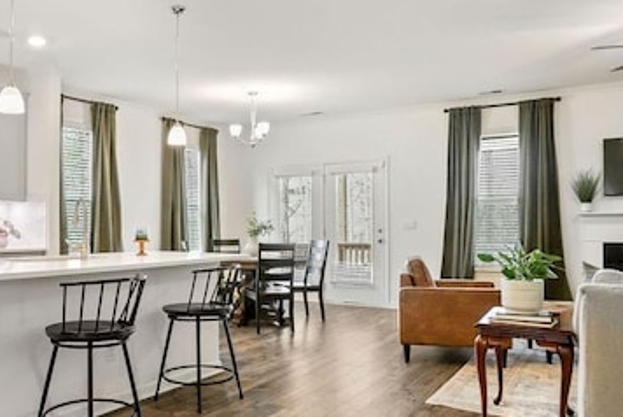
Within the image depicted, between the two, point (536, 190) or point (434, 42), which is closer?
point (434, 42)

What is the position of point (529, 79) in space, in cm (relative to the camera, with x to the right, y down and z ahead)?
(239, -143, 700)

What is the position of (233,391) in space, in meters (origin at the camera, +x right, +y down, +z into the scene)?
(-0.55, 1.29, 4.02)

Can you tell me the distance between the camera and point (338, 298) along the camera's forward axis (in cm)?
885

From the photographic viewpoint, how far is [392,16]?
4758mm

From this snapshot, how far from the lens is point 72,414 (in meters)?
3.23

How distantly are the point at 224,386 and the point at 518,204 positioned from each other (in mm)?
4888

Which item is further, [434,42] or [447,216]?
[447,216]

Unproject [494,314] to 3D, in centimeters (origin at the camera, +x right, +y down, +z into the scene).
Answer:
(106, 63, 362)

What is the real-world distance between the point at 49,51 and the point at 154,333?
2.98 meters

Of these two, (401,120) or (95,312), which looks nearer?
(95,312)

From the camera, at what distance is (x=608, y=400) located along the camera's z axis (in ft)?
9.44

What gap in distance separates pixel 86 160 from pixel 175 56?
2.01 m

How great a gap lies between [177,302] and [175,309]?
51cm

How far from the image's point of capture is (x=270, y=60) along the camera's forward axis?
5.81 metres

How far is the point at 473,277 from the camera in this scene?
25.2 ft

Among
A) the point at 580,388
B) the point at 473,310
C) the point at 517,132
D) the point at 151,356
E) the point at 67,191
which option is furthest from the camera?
the point at 517,132

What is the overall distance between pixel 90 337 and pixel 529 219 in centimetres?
602

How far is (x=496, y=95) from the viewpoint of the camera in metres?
7.77

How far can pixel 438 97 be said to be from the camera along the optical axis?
7817mm

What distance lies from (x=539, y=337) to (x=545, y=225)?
4.37 metres

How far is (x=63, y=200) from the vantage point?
623 centimetres

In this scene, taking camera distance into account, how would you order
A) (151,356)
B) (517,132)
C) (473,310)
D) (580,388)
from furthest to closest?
(517,132) → (473,310) → (151,356) → (580,388)
